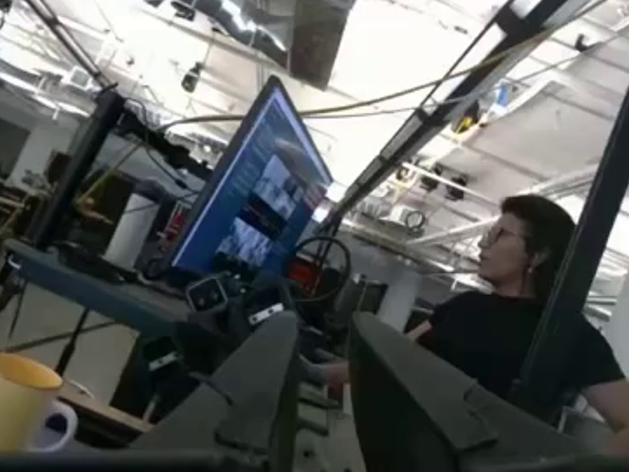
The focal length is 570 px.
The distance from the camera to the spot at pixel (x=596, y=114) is 361.6 centimetres.
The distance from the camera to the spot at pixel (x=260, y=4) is 367.0 centimetres.
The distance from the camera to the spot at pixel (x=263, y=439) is 6.0 centimetres.
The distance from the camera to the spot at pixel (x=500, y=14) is 222.5 centimetres.
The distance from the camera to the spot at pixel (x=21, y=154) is 459.4 centimetres.
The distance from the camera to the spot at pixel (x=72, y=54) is 455.0 centimetres.
